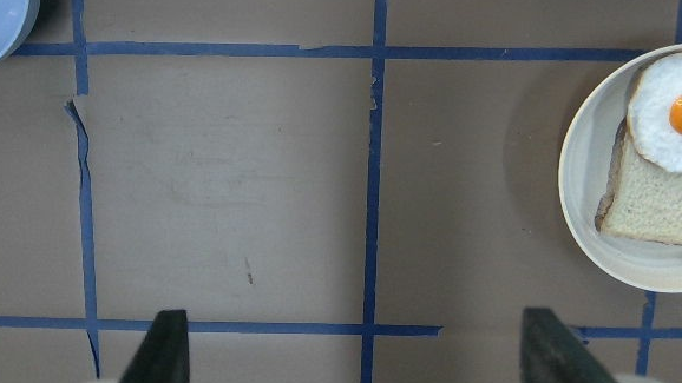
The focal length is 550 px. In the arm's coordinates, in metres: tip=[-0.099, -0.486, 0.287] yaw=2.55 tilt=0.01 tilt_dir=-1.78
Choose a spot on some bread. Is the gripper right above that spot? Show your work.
Bread: pixel (641, 202)
Going straight down, the gripper lands at: (327, 160)
Gap right in the picture ≈ 0.250 m
Gap up in the picture ≈ -0.035 m
Picture right, in the arm's axes = (cos(yaw), sin(yaw)) = (cos(2.55), sin(2.55)) = (-0.830, 0.558)
Picture up, in the arm's axes = (-sin(yaw), cos(yaw)) = (-0.558, -0.830)
Move = gap right × picture right + gap up × picture up = 0.250 × (-0.830, 0.558) + (-0.035) × (-0.558, -0.830) = (-0.188, 0.169) m
Goal = tip + move = (-0.099, -0.486) + (-0.188, 0.169) = (-0.287, -0.317) m
Length of the move = √((-0.188)² + 0.169²) = 0.253 m
Lined up (within 0.02 m)? 0.253 ≥ 0.02, so no
